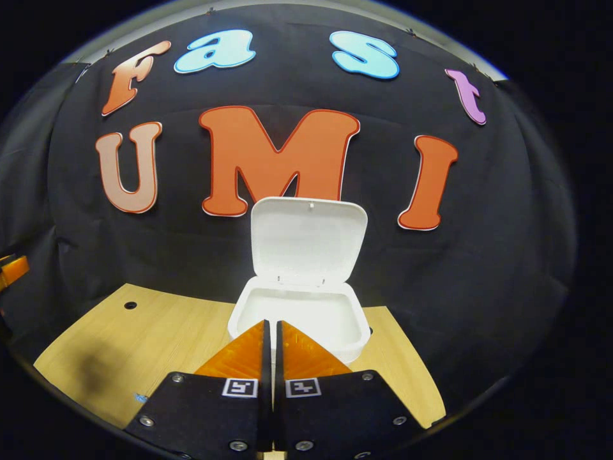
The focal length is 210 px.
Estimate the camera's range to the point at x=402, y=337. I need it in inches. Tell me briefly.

About 20.7 inches from the camera.

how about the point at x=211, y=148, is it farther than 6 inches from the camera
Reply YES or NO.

YES

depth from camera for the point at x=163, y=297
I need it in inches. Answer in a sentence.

The point at x=163, y=297 sits about 21.8 inches away.

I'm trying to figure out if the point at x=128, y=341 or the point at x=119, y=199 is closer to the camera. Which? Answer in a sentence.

Pretty sure it's the point at x=128, y=341.

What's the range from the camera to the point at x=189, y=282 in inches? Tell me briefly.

Roughly 22.0 inches.

